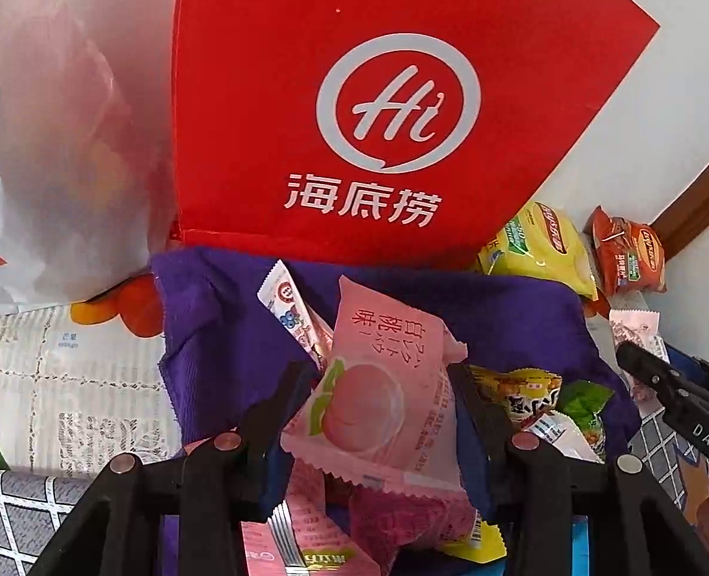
> Of the point at (447, 254) and the point at (370, 198), which sits deeper in the scene?
The point at (447, 254).
> camera to the point at (525, 153) distance pls
19.2cm.
> Tell me the distance from the camera to the point at (407, 295).
27.5cm.
> How far is the point at (419, 58) from me, looking through this camera?
14.1cm.
> What's the camera depth reading for the point at (207, 194)?
19.4cm.
> What's the depth of the point at (670, 129) in this frame?
29.8cm.
> I'd like to know the distance between the point at (207, 194) and the point at (447, 254).
17.4cm.
